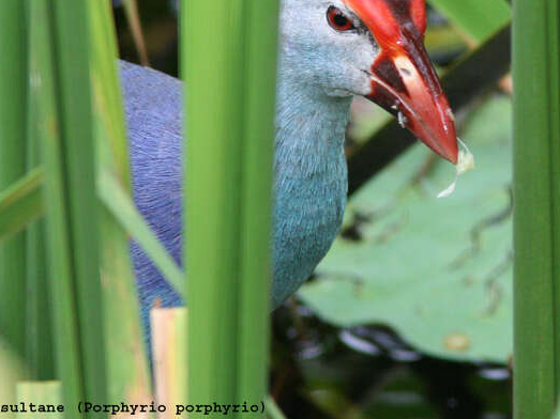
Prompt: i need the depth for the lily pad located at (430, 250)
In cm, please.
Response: 53.0 centimetres

